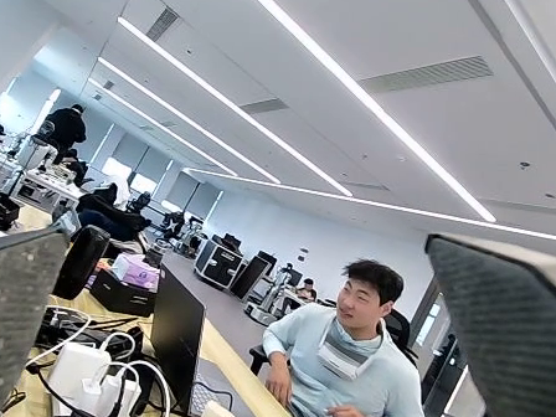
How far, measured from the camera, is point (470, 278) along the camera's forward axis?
0.07 m

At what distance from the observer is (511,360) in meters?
0.06

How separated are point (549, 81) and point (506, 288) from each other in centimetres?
269.5

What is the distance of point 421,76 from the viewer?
271.1 cm

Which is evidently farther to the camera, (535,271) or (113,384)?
(113,384)

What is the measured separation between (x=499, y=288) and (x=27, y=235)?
0.08 metres

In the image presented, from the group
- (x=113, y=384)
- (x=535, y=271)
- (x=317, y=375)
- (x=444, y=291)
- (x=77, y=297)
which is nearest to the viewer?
(x=535, y=271)

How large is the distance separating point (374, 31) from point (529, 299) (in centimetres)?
276.3

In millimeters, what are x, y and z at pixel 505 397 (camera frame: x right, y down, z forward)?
(37, 31, 63)

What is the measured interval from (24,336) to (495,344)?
0.269ft

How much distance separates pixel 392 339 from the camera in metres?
1.55

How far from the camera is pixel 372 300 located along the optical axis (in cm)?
132.3

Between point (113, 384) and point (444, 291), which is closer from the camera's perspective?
point (444, 291)

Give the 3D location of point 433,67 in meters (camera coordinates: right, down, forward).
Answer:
(0.996, -0.902, 2.586)

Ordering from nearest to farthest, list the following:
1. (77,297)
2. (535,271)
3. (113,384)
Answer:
(535,271) < (113,384) < (77,297)

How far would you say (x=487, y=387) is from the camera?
0.07 m

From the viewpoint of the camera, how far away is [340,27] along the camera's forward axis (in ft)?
8.59

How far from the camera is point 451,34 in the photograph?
227.5 centimetres

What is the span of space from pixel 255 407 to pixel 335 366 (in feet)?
1.65

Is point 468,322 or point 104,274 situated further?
point 104,274

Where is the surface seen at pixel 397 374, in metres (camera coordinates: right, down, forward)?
(0.430, 0.599, 1.362)

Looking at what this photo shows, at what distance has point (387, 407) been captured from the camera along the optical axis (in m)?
1.33
